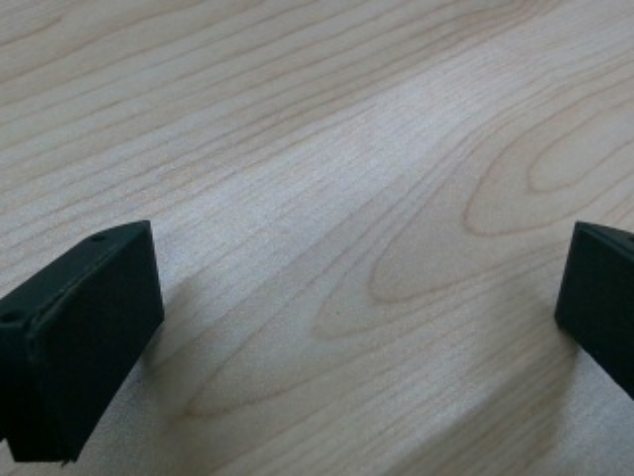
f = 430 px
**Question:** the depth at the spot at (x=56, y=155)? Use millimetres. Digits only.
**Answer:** 136

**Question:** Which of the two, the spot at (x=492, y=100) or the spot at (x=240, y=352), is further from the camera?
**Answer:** spot at (x=492, y=100)

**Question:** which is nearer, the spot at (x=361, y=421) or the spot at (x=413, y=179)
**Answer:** spot at (x=361, y=421)

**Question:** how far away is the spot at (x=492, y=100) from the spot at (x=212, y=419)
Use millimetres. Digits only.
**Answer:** 133

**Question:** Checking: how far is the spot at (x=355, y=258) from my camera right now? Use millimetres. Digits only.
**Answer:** 122

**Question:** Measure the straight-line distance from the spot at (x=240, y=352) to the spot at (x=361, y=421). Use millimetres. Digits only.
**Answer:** 35

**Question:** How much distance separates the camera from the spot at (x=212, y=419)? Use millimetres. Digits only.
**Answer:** 105

